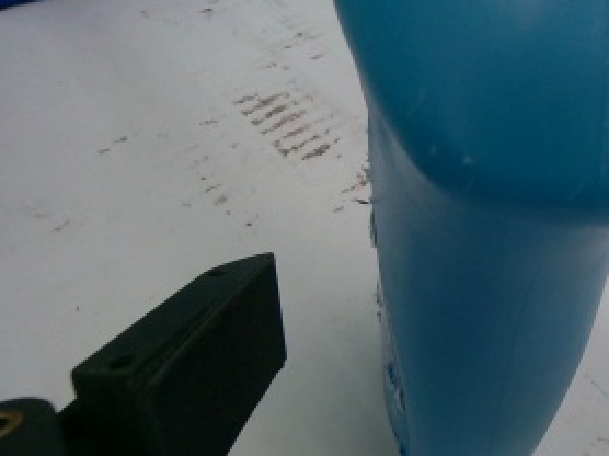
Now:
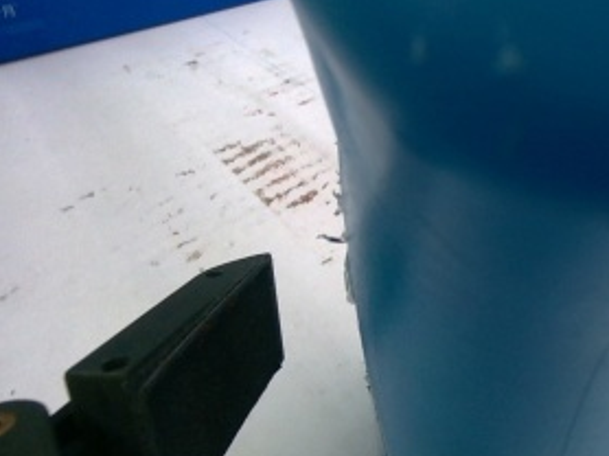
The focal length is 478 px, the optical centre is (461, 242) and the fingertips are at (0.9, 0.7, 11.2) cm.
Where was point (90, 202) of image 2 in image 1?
[124, 146]
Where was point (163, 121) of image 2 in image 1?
[183, 70]
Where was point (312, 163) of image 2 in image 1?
[324, 117]
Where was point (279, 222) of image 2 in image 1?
[295, 172]
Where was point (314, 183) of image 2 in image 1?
[326, 137]
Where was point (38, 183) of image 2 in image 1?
[74, 125]
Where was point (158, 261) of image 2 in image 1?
[190, 203]
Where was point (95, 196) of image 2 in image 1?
[127, 140]
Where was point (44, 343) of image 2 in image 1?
[98, 268]
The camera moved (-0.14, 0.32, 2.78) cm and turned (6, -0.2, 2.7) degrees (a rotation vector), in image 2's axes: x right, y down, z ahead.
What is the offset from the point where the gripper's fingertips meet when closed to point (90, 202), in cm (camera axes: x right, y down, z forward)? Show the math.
In image 1: (124, 146)
Lens distortion: small
With the camera's turn undone = (124, 146) rotated by (-6, 0.2, -2.7) degrees = (128, 213)
Shift in x = 128 − 90 = 38 px
Pixels from centre = 128 − 461 = -333 px
Depth = (focal length × move right − pixels from centre × move ahead) / shift = (478 × (-0.14) − (-333) × 2.78) / 38 = (-66.92 − (-925.74)) / 38 = 858.82 / 38 = 22.6 cm
Right of the camera ≈ -17.7 cm
Down from the camera ≈ -1.9 cm
From the fingertips = (right, down, depth) − fingertips = (-17.7, -1.9, 22.6) − (0.9, 0.7, 11.2) = (-18.6, -2.6, 11.4) cm
Between the fingers? no
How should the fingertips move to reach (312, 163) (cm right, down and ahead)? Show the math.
In image 1: (324, 117)
Lens distortion: small
With the camera's turn undone = (324, 117) rotated by (-6, 0.2, -2.7) degrees = (324, 176)
Shift in y = 176 − 163 = 13 px
Pixels from centre = 176 − 242 = -66 px
Depth = (focal length × move down − pixels from centre × move ahead) / shift = (478 × 0.32 − (-66) × 2.78) / 13 = (152.96 − (-183.48)) / 13 = 336.44 / 13 = 25.9 cm
Right of the camera = (x − centre x) × depth / focal length = (312 − 461) × 25.9 / 478 = -8.1 cm
Down from the camera = (y − centre y) × depth / focal length = (163 − 242) × 25.9 / 478 = -4.3 cm
From the fingertips = (right, down, depth) − fingertips = (-8.1, -4.3, 25.9) − (0.9, 0.7, 11.2) = (-9.0, -5.0, 14.7) cm
Between the fingers? no
